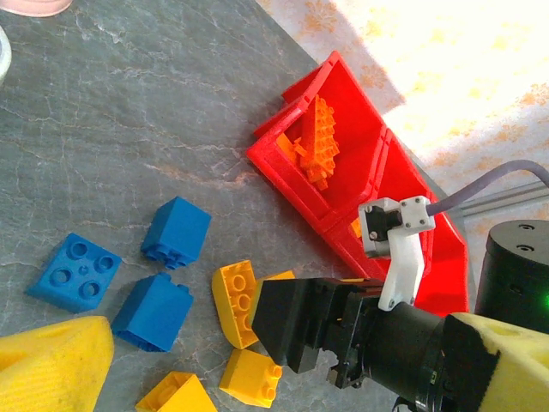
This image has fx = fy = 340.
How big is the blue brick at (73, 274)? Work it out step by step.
Actual span: about 4.2 cm
Endpoints: (58, 305), (91, 242)
Apparent span = sqrt((91 - 58)^2 + (305 - 242)^2) = 71 px
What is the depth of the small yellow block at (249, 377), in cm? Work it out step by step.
Actual span: about 4.1 cm
Endpoints: (225, 369), (276, 386)
Apparent span = sqrt((276 - 225)^2 + (386 - 369)^2) = 54 px
Distance from the camera = focal length * actual span / apparent span = 340 * 4.1 / 54 = 25.8 cm
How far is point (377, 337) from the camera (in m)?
0.208
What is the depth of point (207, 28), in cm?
37.2
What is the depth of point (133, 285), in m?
0.238
